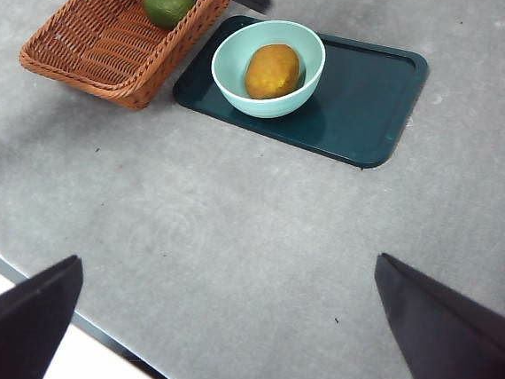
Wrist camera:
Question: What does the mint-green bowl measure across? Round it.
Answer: Probably around 12 cm.

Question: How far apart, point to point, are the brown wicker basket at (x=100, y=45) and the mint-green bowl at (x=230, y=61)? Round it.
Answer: It's about 22 cm.

